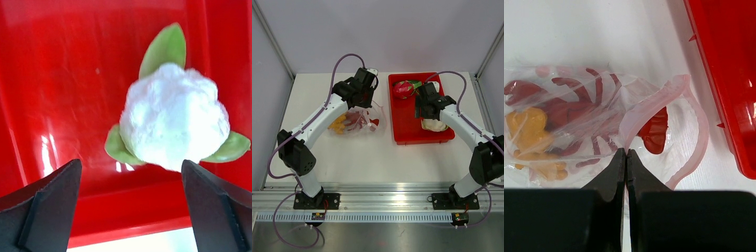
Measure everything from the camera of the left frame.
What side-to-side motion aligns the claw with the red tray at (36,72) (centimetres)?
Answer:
11.0 cm left.
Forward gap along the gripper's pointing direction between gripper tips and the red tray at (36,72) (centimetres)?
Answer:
Approximately 13.8 cm.
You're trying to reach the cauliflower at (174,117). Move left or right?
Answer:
Right.
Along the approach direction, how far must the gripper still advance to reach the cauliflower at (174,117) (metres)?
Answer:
Approximately 0.062 m.
